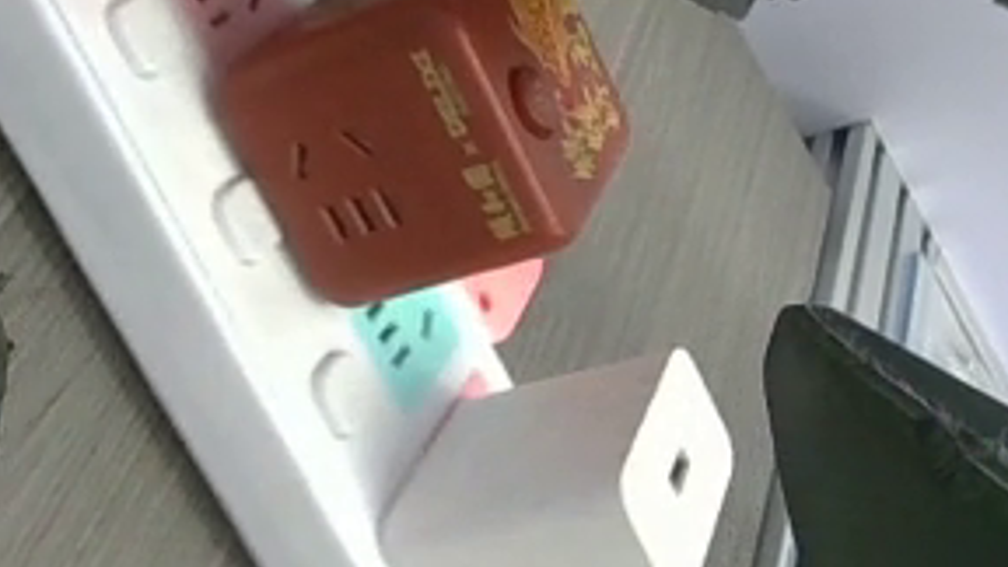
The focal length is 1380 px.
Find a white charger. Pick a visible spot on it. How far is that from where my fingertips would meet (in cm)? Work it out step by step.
Where the fingertips would meet: pixel (396, 323), depth ≈ 14.9 cm
White charger: pixel (558, 498), depth ≈ 26.1 cm
Ahead = object depth - fingertip depth = 26.1 - 14.9 = 11.2 cm
Right of the fingertips ≈ 2.8 cm
Down from the fingertips ≈ 4.7 cm
Straight-line distance = √(ahead² + right² + down²) = √(11.2² + 2.8² + 4.7²) = 12.5 cm
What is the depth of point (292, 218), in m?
0.277
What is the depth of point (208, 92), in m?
0.276
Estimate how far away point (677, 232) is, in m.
0.491
